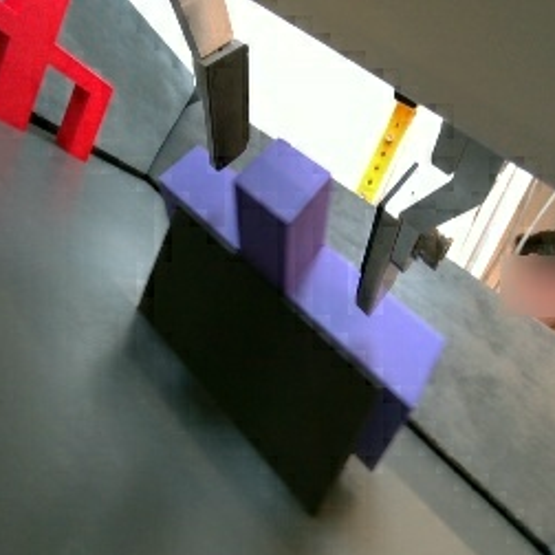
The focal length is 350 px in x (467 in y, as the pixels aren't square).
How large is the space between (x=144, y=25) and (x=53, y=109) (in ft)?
0.720

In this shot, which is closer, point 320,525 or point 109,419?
point 109,419

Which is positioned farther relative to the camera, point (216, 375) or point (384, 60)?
point (216, 375)

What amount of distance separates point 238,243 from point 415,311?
0.305m

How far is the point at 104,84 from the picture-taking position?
0.351 m

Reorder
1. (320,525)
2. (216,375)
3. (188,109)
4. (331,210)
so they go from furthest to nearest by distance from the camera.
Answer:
(188,109) > (331,210) > (216,375) > (320,525)

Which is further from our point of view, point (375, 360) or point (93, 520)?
point (375, 360)

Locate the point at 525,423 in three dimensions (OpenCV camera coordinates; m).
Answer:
(0.246, 0.109, 0.342)

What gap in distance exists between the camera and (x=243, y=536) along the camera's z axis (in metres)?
0.109

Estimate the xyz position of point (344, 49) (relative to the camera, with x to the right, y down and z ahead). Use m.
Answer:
(0.013, -0.034, 0.068)

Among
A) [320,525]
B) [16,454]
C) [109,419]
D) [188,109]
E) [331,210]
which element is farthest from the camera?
[188,109]

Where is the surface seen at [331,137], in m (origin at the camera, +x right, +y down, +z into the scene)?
(0.123, -0.239, 0.791)

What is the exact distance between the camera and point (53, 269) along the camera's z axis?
6.39 inches

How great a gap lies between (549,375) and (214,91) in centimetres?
41.6

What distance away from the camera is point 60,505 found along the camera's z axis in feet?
0.267

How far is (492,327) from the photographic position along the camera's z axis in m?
0.400

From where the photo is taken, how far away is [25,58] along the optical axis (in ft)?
0.954

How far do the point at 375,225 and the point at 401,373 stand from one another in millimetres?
54

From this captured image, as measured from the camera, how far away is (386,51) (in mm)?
63

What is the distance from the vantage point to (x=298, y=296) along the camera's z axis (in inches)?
6.14

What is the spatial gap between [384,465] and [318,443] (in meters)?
0.111

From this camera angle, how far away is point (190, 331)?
0.561ft

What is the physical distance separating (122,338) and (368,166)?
480 mm
